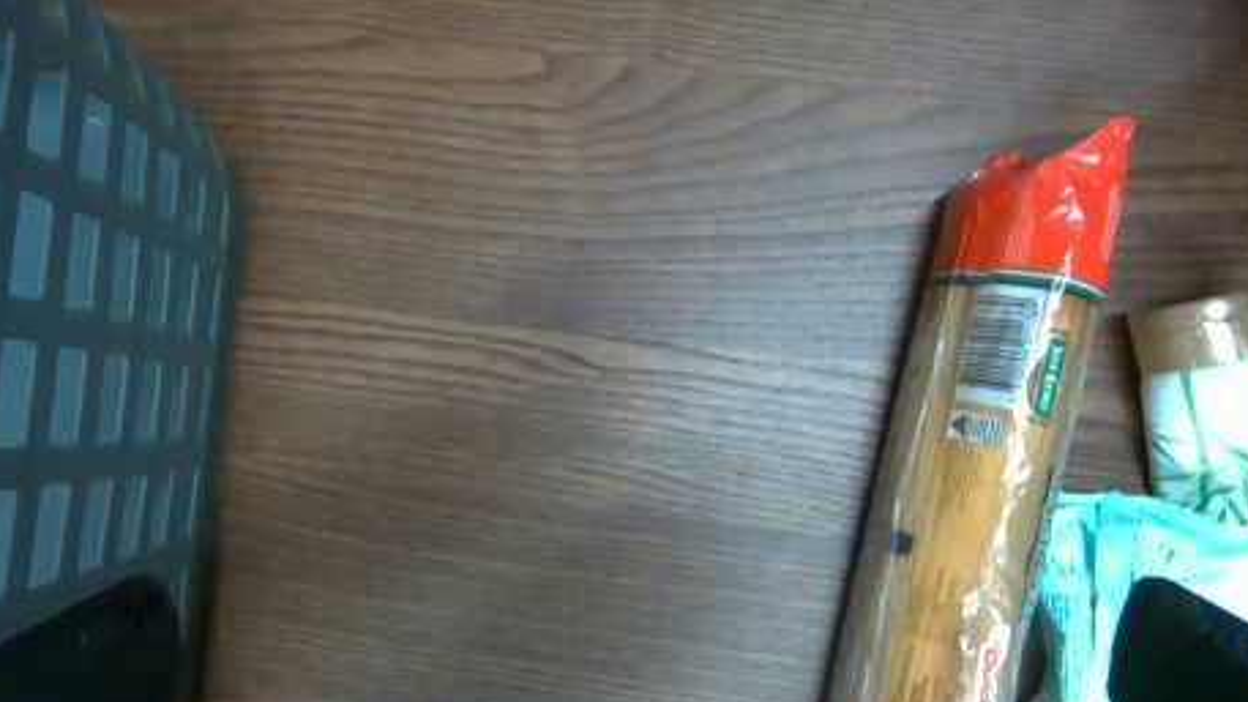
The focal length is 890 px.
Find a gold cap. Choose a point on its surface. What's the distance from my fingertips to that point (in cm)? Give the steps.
Where the fingertips would meet: at (622, 628), depth ≈ 9.5 cm
Gold cap: at (1202, 334), depth ≈ 33.8 cm
Forward = object depth − fingertip depth = 33.8 − 9.5 = 24.3 cm
Right of the fingertips ≈ 22.1 cm
Down from the fingertips ≈ -2.6 cm
Distance = √(forward² + right² + down²) = √(24.3² + 22.1² + (-2.6)²) = 32.9 cm
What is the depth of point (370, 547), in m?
0.363
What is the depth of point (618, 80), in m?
0.388
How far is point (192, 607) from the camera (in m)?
0.339
